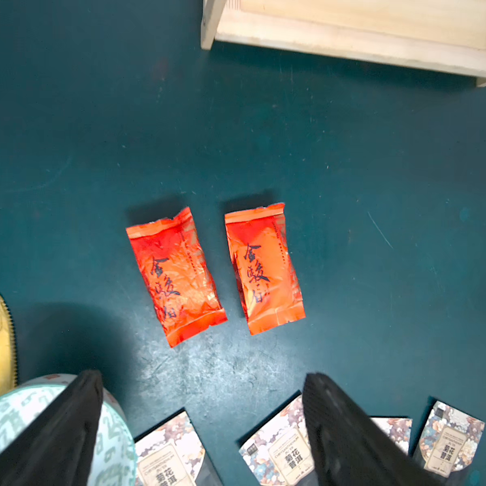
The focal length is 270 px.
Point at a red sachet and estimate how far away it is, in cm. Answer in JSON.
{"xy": [165, 244], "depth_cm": 21.6}
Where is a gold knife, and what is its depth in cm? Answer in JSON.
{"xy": [3, 377], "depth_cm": 22.0}
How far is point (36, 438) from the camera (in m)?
0.066
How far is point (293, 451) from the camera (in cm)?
26.9
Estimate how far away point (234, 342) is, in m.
0.255
